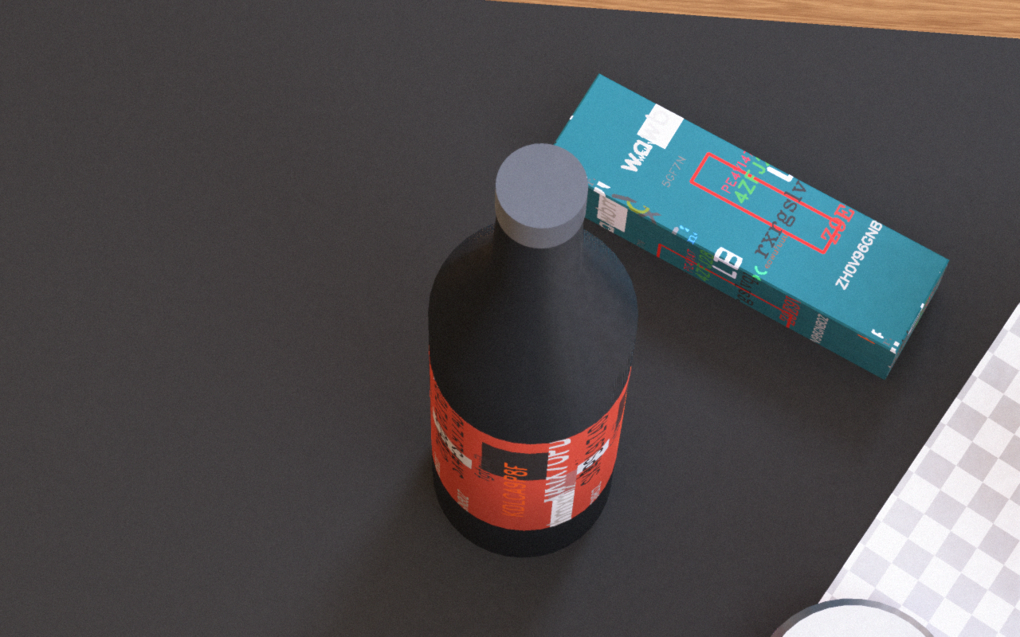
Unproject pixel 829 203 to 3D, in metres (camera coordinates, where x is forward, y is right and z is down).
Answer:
(1.207, 0.136, -0.049)

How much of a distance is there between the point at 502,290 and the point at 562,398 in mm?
56

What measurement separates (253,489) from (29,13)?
9.74 inches

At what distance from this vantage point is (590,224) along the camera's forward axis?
1.239 metres

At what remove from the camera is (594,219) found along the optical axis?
1236 millimetres

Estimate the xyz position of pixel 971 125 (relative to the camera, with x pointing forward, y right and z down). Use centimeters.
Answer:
(125.9, 20.5, -8.6)

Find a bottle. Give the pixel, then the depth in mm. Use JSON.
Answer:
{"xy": [529, 364], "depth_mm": 993}

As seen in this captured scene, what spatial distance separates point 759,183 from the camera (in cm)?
121.0

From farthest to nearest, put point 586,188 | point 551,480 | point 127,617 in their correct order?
1. point 127,617
2. point 551,480
3. point 586,188

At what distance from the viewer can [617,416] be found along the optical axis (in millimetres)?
1077

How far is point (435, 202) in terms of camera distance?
1.242 metres

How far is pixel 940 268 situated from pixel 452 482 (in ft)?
0.760

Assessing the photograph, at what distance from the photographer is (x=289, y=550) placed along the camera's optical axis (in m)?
1.184

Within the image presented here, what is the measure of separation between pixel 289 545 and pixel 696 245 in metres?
0.213

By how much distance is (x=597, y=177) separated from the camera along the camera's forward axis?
1210 millimetres

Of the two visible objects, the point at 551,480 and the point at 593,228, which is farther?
the point at 593,228

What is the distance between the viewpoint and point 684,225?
47.35 inches

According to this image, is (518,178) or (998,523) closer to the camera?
(518,178)
